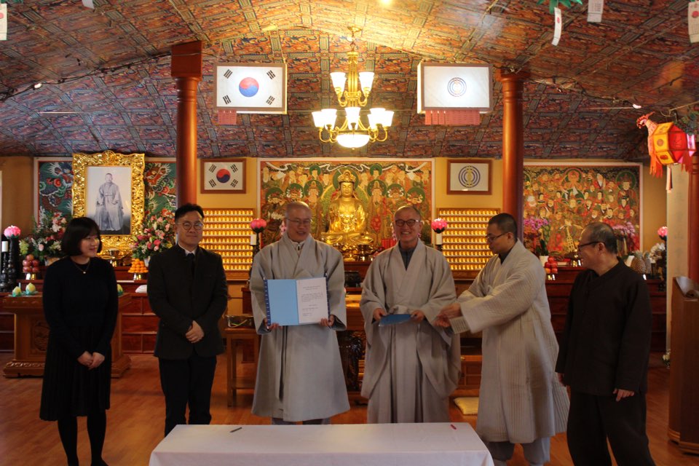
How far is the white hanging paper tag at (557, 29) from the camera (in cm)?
387.1
